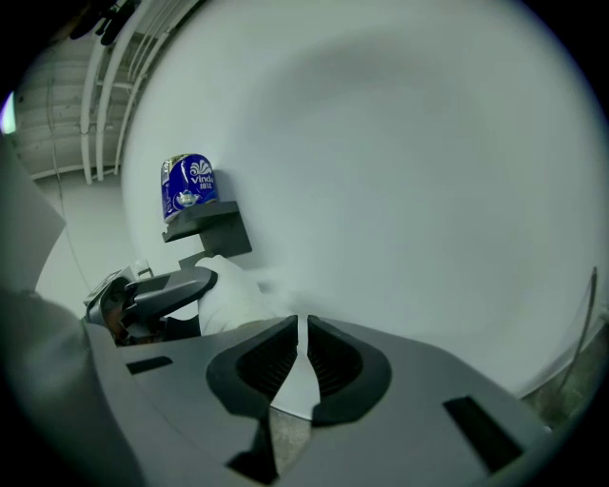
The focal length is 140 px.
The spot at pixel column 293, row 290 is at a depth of 9.5 in.
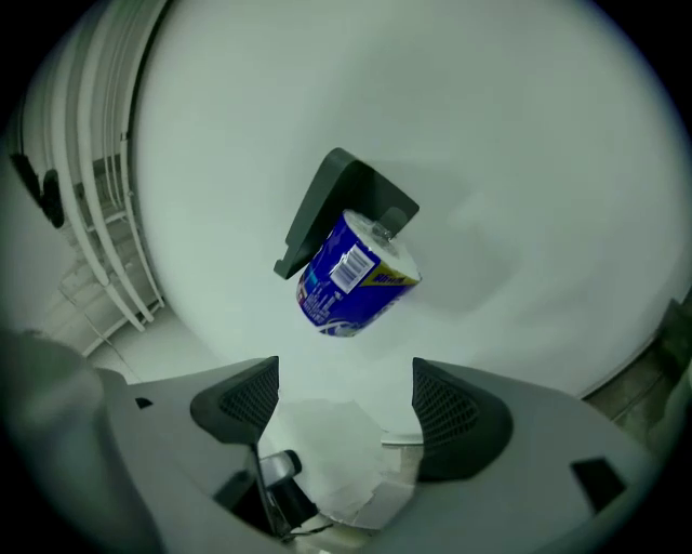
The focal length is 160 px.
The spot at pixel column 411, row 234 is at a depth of 8.6 in.
